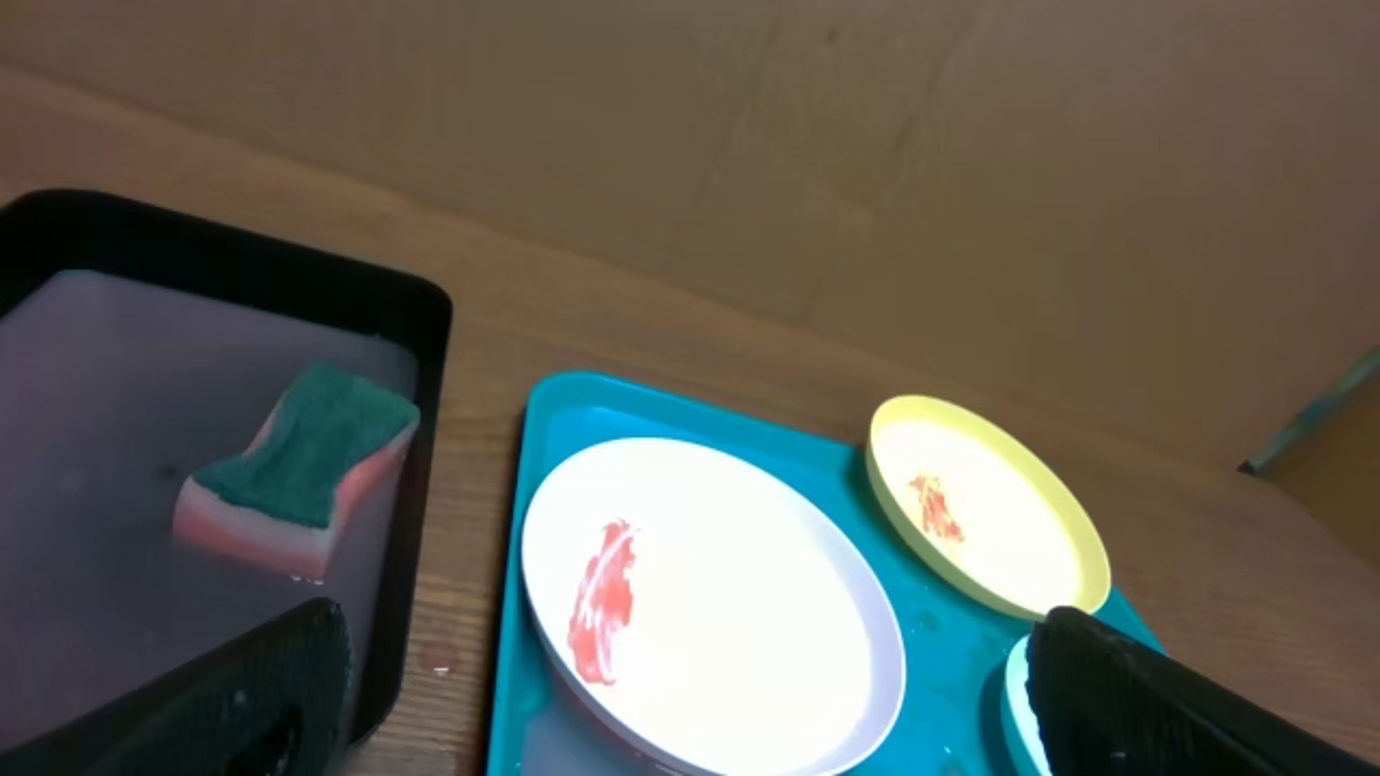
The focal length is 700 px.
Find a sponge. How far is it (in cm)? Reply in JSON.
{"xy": [266, 505], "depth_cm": 24.4}
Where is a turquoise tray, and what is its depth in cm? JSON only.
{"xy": [587, 408], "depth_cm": 41.9}
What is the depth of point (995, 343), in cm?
73.7
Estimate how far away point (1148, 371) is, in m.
0.790
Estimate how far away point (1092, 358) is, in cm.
76.7
